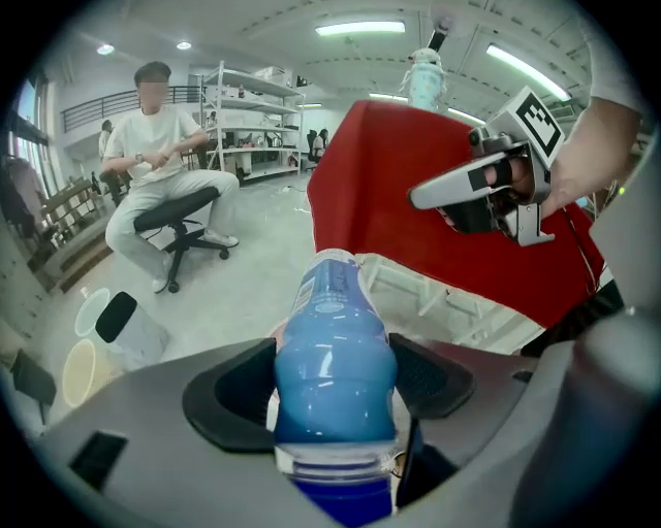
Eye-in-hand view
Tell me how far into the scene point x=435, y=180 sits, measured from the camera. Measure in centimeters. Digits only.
12.2

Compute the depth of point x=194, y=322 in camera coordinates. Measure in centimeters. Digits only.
58.1

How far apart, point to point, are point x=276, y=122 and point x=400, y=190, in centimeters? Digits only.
357.7

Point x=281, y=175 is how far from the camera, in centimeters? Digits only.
322.7

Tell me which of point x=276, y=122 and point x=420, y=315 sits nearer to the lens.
point x=420, y=315

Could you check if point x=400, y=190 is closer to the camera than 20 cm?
no

